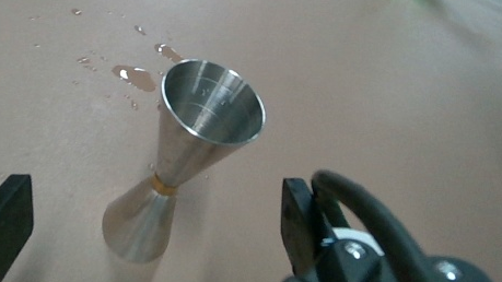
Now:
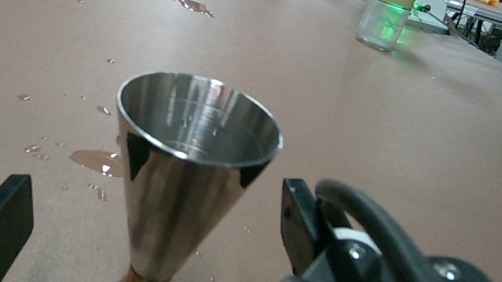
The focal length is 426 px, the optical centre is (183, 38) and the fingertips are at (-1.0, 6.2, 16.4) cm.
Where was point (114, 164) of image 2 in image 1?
[146, 79]
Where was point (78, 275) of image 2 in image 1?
[114, 163]
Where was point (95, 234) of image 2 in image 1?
[128, 135]
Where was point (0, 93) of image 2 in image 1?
[57, 6]
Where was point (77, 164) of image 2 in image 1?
[117, 77]
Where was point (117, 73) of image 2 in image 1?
out of view
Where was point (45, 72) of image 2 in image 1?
out of view
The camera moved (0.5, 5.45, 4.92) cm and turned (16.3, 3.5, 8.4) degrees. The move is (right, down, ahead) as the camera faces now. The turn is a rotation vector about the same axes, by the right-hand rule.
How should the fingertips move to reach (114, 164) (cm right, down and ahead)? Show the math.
Match in image 1: (146, 79)
Lens distortion: small
With the camera's turn undone = (146, 79) rotated by (-16.3, -3.5, -8.4) degrees = (132, 216)
Parallax in y = 216 − 164 = 52 px
Pixels from centre = 216 − 38 = 178 px
Depth = (focal length × move down − pixels from centre × move ahead) ÷ parallax = (426 × 5.45 − 178 × 4.92) ÷ 52 = (2321.7 − 875.76) ÷ 52 = 1445.94 ÷ 52 = 27.8 cm
Right of the camera = (x − centre x) × depth ÷ focal length = (114 − 183) × 27.8 ÷ 426 = -4.5 cm
Down from the camera = (y − centre y) × depth ÷ focal length = (164 − 38) × 27.8 ÷ 426 = 8.2 cm
Offset = (right, down, depth) − fingertips = (-4.5, 8.2, 27.8) − (-1.0, 6.2, 16.4) = (-3.5, 2.0, 11.4) cm
Between the fingers? no
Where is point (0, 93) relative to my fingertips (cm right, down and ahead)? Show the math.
Match in image 1: (57, 6)
Lens distortion: small
With the camera's turn undone = (57, 6) rotated by (-16.3, -3.5, -8.4) degrees = (30, 151)
Parallax in y = 151 − 93 = 58 px
Pixels from centre = 151 − 38 = 113 px
Depth = (focal length × move down − pixels from centre × move ahead) ÷ parallax = (426 × 5.45 − 113 × 4.92) ÷ 58 = (2321.7 − 555.96) ÷ 58 = 1765.74 ÷ 58 = 30.4 cm
Right of the camera = (x − centre x) × depth ÷ focal length = (0 − 183) × 30.4 ÷ 426 = -13.1 cm
Down from the camera = (y − centre y) × depth ÷ focal length = (93 − 38) × 30.4 ÷ 426 = 3.9 cm
Offset = (right, down, depth) − fingertips = (-13.1, 3.9, 30.4) − (-1.0, 6.2, 16.4) = (-12.1, -2.3, 14.0) cm
Between the fingers? no
